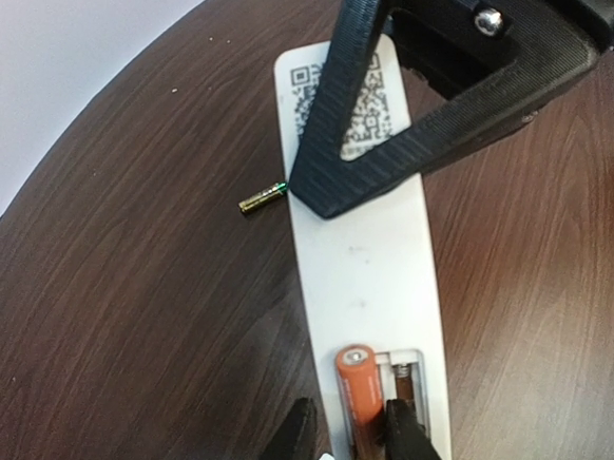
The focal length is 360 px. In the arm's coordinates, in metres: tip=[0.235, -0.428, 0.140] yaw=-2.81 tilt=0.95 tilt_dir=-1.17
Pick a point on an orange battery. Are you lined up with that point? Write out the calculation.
Orange battery: at (355, 362)
Going straight down, the gripper lands at: (350, 414)
Error right in the picture ≈ 0.003 m
Error up in the picture ≈ 0.014 m
Picture right, in the arm's axes = (cos(yaw), sin(yaw)) = (cos(-2.81), sin(-2.81)) = (-0.946, -0.326)
Picture up, in the arm's axes = (-sin(yaw), cos(yaw)) = (0.326, -0.946)
Move = error right · picture right + error up · picture up = 0.003 · (-0.946, -0.326) + 0.014 · (0.326, -0.946) = (0.002, -0.014) m
New position = tip + move = (0.235, -0.428) + (0.002, -0.014) = (0.237, -0.442) m
Length of the move = √(0.002² + (-0.014)²) = 0.014 m
Lined up (within 0.02 m)? 0.014 < 0.02, so yes
